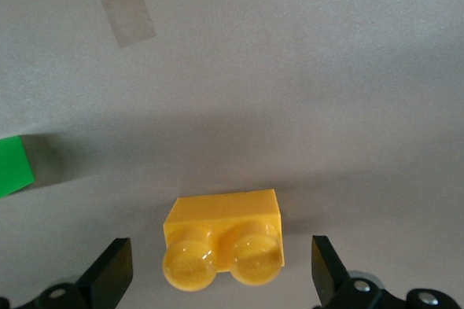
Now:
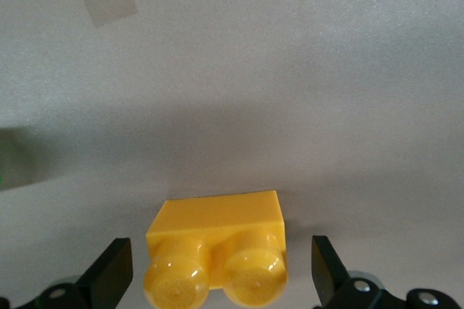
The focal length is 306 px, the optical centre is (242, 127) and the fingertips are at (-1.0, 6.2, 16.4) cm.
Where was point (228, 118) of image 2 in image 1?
[233, 126]
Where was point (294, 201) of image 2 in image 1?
[290, 198]
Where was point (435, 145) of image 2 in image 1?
[413, 149]
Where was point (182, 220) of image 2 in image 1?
[194, 213]
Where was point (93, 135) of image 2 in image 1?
[116, 140]
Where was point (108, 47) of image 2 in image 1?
[130, 65]
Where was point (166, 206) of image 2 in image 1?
[178, 202]
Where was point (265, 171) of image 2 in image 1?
[265, 172]
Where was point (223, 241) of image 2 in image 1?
[229, 230]
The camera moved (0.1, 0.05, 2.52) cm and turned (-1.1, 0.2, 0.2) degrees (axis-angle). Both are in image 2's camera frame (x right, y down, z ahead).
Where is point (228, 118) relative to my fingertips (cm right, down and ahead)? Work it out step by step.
Same point in image 1: (233, 126)
Lens distortion: small
Without the rotation = (233, 126) rotated by (1.1, -0.2, -0.2) degrees = (232, 120)
Disparity in x = 232 − 228 = 4 px, too small to triangulate
Estimated depth ≈ 16.1 cm
Right of the camera = (x − centre x) × depth ÷ focal length = (228 − 242) × 16.1 ÷ 306 = -0.7 cm
Down from the camera = (y − centre y) × depth ÷ focal length = (118 − 127) × 16.1 ÷ 306 = -0.5 cm
From the fingertips = (right, down, depth) − fingertips = (-0.7, -0.5, 16.1) − (-1.0, 6.2, 16.4) = (0.3, -6.7, -0.3) cm
Would closing now pinch that exact spot? no
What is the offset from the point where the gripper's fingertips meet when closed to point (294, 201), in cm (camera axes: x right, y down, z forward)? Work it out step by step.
Same point in image 1: (290, 198)
Lens distortion: small
Without the rotation = (290, 198) rotated by (1.1, -0.2, -0.2) degrees = (289, 192)
Disparity in y = 192 − 201 = -9 px, too small to triangulate
Estimated depth ≈ 17.0 cm
Right of the camera = (x − centre x) × depth ÷ focal length = (294 − 242) × 17.0 ÷ 306 = 2.9 cm
Down from the camera = (y − centre y) × depth ÷ focal length = (201 − 127) × 17.0 ÷ 306 = 4.1 cm
From the fingertips = (right, down, depth) − fingertips = (2.9, 4.1, 17.0) − (-1.0, 6.2, 16.4) = (3.9, -2.1, 0.6) cm
Would closing now pinch that exact spot? no
